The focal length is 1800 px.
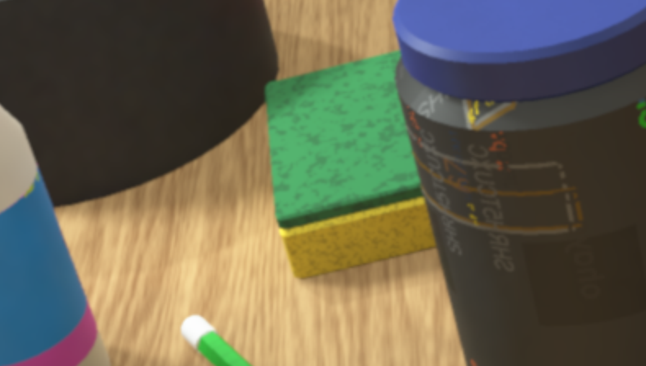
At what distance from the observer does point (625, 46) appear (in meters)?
0.457

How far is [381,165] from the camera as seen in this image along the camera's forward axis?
64.0 centimetres

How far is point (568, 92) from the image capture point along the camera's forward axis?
1.506 ft

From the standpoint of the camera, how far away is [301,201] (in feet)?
2.073

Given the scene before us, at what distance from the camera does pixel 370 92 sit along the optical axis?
688 mm

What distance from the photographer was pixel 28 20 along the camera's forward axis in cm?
68.3

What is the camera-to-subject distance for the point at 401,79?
0.497 meters
